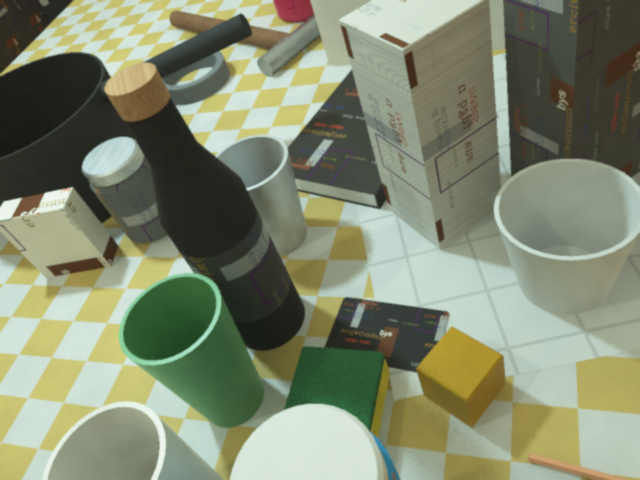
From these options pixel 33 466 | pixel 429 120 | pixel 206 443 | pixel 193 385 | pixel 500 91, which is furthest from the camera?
pixel 500 91

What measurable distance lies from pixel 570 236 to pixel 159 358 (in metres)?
0.310

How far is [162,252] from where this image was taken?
567 millimetres

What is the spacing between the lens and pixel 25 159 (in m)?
0.546

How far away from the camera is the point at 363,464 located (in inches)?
8.74

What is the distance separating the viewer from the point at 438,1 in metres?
0.370

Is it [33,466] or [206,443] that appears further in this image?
[33,466]

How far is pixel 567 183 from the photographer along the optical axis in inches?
16.02

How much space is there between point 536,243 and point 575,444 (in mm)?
151

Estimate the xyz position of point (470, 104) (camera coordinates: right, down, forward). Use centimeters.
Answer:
(10.4, -9.4, 40.0)

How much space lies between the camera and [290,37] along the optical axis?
73.7cm

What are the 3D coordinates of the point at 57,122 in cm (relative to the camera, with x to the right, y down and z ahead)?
(-33.2, -14.8, 73.1)

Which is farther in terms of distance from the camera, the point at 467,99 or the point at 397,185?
the point at 397,185

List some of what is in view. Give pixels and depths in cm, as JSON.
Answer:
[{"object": "jar", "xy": [125, 187], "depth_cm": 52.5}]

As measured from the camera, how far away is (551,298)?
0.392 m

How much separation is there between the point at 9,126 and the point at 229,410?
0.507 meters

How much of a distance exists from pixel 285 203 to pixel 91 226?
0.204 metres

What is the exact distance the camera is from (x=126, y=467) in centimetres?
35.0
